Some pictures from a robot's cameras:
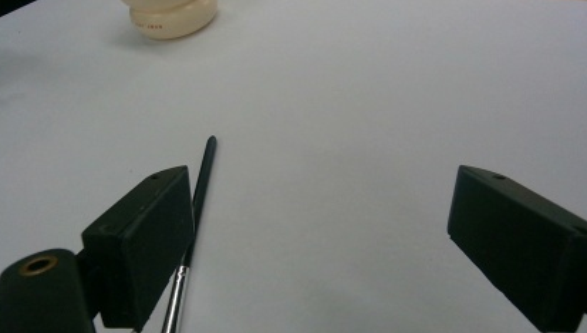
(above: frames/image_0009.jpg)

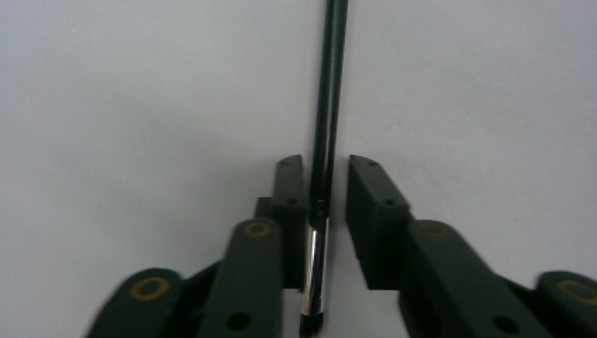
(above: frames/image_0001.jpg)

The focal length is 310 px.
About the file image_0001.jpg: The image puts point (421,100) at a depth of 11 centimetres.
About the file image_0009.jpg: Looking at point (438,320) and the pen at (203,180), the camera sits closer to point (438,320).
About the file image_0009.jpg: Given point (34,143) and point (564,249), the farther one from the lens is point (34,143).
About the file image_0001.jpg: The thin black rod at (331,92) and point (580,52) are 9 centimetres apart.
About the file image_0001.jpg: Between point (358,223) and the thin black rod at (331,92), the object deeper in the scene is the thin black rod at (331,92).
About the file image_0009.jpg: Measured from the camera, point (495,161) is 20 centimetres away.
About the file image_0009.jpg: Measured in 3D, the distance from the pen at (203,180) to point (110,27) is 32 centimetres.
